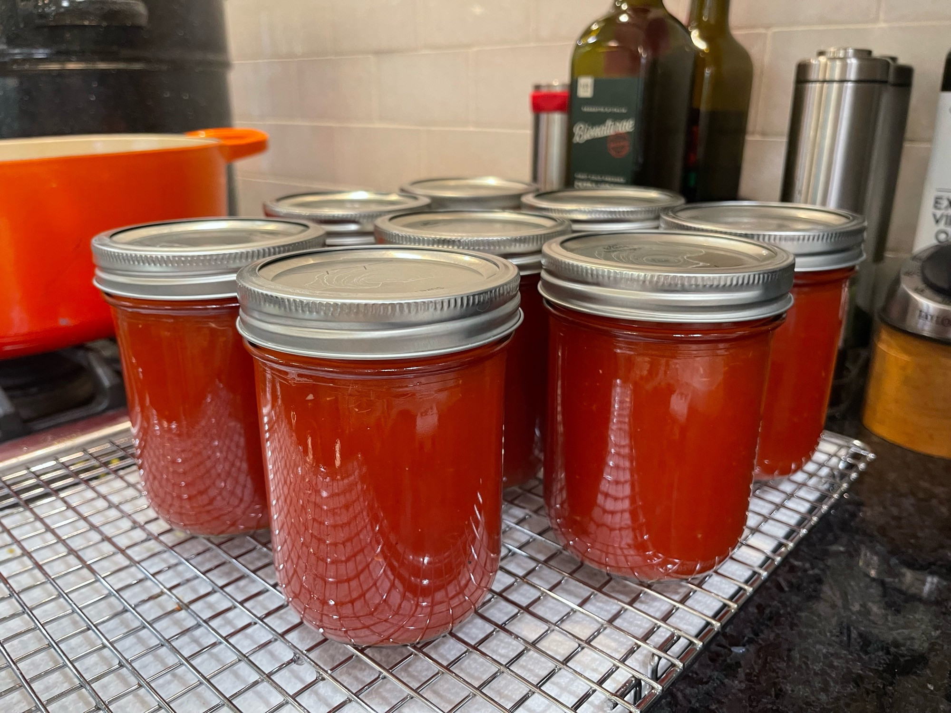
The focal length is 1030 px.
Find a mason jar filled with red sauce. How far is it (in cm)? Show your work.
Pixel: (383, 431)
Edges: (377, 246), (389, 642)
Apparent span = sqrt((389 - 377)^2 + (642 - 246)^2) = 396 px
Physical span ≈ 13.9 cm
Distance = focal length * physical span / apparent span = 1030 * 13.9 / 396 = 36.2 cm
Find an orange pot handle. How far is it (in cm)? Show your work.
Pixel: (235, 140)
Edges: (186, 133), (266, 145)
Apparent span = sqrt((266 - 186)^2 + (145 - 133)^2) = 81 px
Physical span ≈ 4.2 cm
Distance = focal length * physical span / apparent span = 1030 * 4.2 / 81 = 53.4 cm
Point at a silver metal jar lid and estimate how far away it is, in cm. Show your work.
Pixel: (378, 302)
Edges: (241, 304), (517, 298)
Apparent span = sqrt((517 - 241)^2 + (304 - 298)^2) = 276 px
Physical span ≈ 9.3 cm
Distance = focal length * physical span / apparent span = 1030 * 9.3 / 276 = 34.7 cm
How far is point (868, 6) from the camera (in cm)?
54.4
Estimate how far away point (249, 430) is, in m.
0.41
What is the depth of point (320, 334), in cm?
34.0
